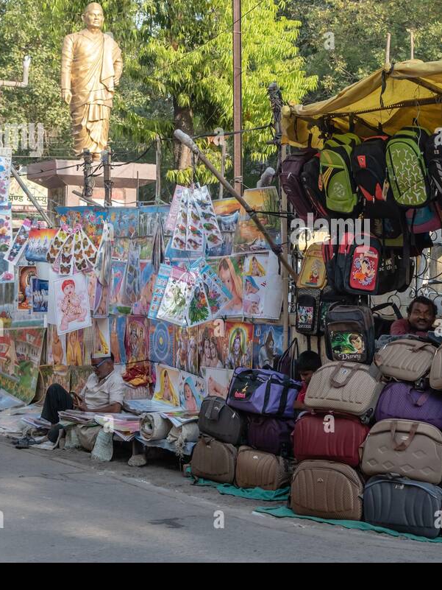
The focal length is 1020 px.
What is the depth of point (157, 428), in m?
10.50
